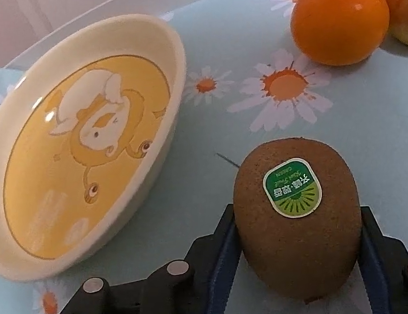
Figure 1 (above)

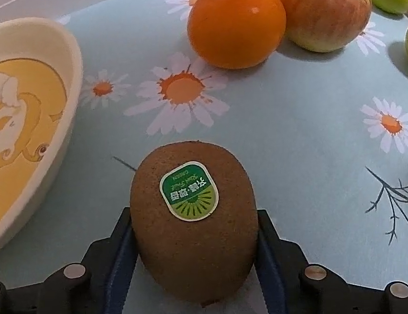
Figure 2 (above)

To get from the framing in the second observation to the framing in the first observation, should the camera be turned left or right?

left

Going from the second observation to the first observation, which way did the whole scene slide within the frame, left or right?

right

